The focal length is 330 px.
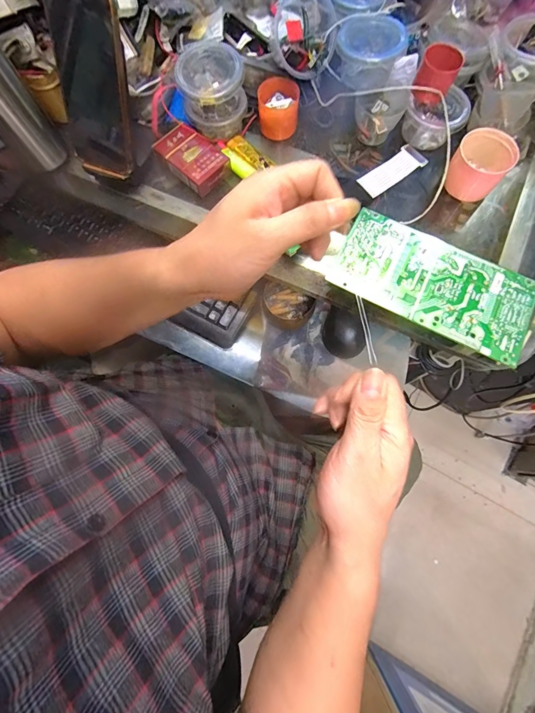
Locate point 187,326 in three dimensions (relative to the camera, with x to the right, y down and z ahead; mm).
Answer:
(-122, -46, 511)

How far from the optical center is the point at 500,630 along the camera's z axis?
3.496 ft

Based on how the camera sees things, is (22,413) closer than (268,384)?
Yes

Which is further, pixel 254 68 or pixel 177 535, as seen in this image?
pixel 254 68

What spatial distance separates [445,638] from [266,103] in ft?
4.82

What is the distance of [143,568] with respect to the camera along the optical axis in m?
0.28

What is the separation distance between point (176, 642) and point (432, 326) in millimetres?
370

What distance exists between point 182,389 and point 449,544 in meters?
1.09

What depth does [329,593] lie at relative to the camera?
0.853ft

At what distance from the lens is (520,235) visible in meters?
0.42

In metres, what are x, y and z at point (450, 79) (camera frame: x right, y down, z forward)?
(0.219, -0.331, 0.399)

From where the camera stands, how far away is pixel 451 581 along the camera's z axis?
1077 millimetres

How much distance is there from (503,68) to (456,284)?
286mm

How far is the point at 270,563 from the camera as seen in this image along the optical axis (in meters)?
0.47

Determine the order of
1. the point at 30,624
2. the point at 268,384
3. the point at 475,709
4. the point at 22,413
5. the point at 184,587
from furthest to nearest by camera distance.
the point at 475,709
the point at 268,384
the point at 184,587
the point at 22,413
the point at 30,624

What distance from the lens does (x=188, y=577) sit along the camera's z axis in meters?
0.29

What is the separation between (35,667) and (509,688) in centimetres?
148.2

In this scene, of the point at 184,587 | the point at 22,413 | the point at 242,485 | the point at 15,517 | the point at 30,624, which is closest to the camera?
the point at 30,624

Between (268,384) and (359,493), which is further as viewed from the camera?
(268,384)

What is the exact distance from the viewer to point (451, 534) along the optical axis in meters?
1.10

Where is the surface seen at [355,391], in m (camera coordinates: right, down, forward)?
(0.065, 0.026, 0.248)

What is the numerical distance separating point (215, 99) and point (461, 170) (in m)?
0.31

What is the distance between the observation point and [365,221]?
393 millimetres
